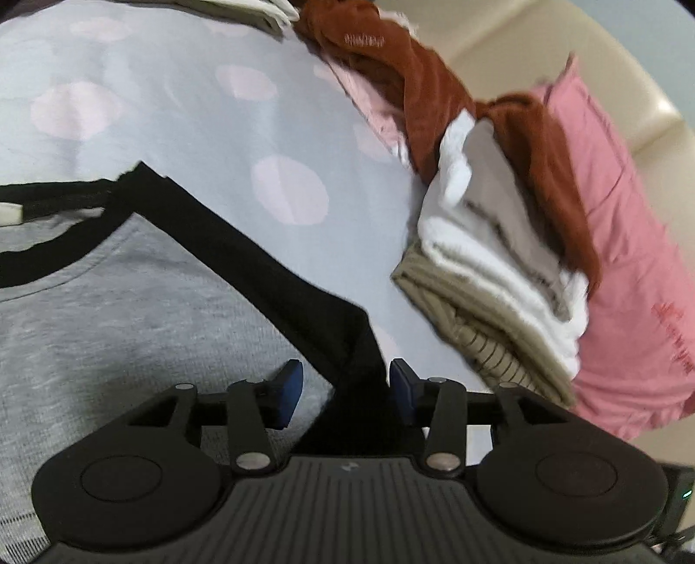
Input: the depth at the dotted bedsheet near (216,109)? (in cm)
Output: The range from the camera to the dotted bedsheet near (216,109) is 21.9 cm.
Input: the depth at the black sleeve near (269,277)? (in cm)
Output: The range from the camera to the black sleeve near (269,277) is 16.8 cm.
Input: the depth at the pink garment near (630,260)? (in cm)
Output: The range from the camera to the pink garment near (630,260) is 38.2 cm.
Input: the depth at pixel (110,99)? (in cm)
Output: The range from the camera to pixel (110,99) is 15.0 cm.
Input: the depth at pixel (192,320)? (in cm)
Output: The range from the camera to pixel (192,320) is 14.1 cm.
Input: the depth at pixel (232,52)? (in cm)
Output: The range from the camera to pixel (232,52) is 27.4 cm.
